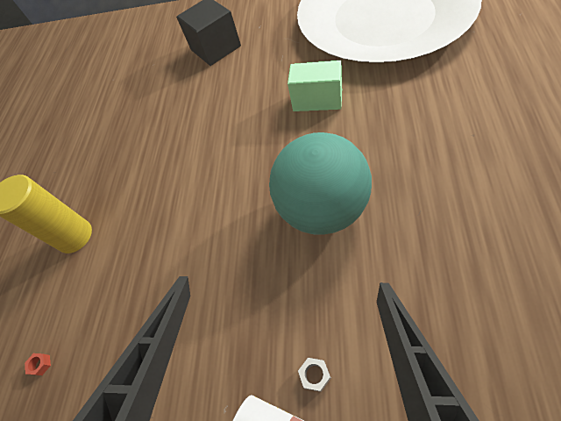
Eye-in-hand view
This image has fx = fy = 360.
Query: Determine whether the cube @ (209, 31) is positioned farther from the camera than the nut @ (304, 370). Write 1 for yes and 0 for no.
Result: 1
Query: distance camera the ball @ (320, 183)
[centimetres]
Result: Estimated at 20.8 centimetres.
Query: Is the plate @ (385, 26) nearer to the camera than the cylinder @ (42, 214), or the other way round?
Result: Should be the cylinder.
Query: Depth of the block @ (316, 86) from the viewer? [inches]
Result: Roughly 11.6 inches from the viewpoint.
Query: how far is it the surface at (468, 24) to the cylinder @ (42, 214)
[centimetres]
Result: 37.0 centimetres or so.
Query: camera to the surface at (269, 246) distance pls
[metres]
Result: Estimated at 0.262 metres.
